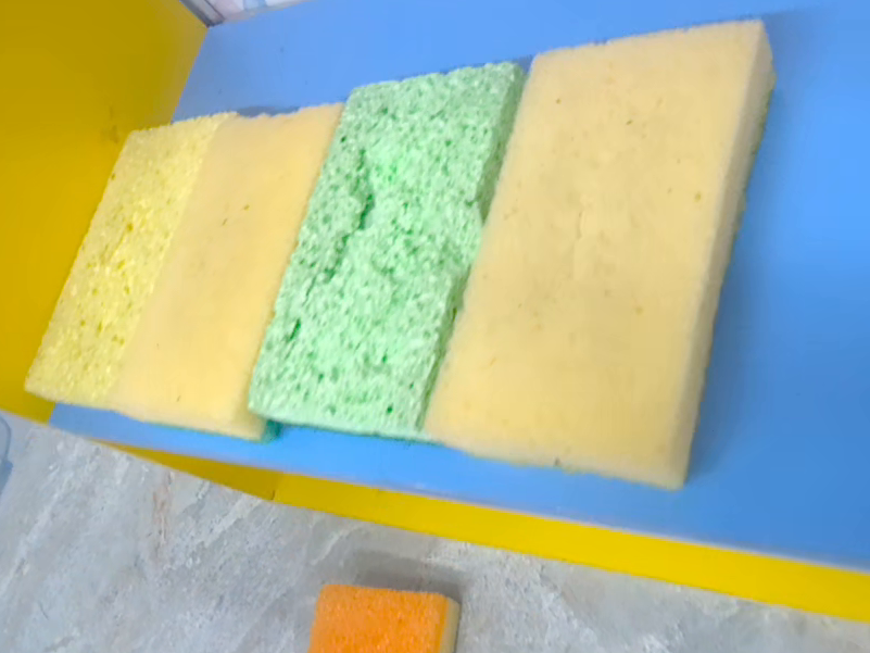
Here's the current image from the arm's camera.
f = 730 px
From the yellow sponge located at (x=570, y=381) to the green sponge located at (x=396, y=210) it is 0.091 meters.
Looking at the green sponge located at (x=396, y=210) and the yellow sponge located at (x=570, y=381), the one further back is the green sponge.
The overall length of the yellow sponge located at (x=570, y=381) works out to 0.115 meters.
